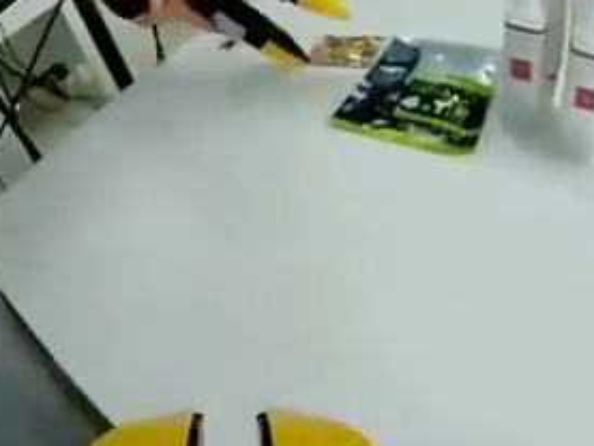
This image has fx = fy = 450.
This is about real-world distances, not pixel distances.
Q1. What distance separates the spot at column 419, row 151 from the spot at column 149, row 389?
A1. 23.5 cm

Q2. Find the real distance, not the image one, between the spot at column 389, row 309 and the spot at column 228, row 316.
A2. 8.9 cm

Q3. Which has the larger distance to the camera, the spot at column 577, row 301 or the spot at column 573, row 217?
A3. The spot at column 573, row 217

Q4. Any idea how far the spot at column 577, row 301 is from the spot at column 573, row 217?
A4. 6.3 cm

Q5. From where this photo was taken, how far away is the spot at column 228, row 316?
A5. 25.0 cm

